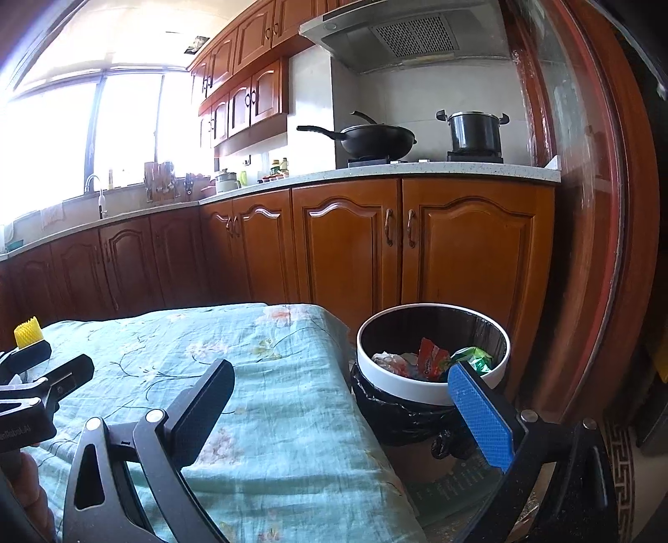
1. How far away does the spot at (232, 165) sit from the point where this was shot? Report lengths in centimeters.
212.2 cm
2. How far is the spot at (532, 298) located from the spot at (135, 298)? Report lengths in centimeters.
197.0 cm
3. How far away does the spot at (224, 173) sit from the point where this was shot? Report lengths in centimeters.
166.5 cm
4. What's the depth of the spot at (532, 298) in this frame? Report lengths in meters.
0.591 m
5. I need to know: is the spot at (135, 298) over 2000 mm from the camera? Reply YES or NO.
NO
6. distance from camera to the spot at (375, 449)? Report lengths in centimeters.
19.3 cm
